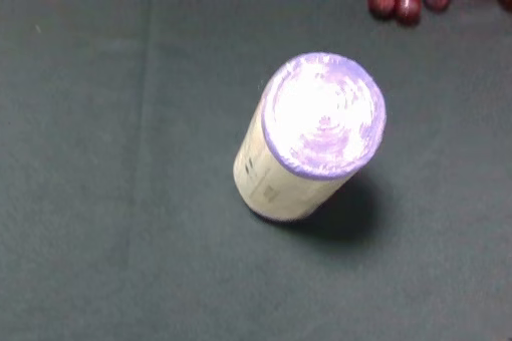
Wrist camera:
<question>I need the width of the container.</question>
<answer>Approx. 6.2 cm.</answer>
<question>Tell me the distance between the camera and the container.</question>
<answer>Approx. 29.9 cm.</answer>
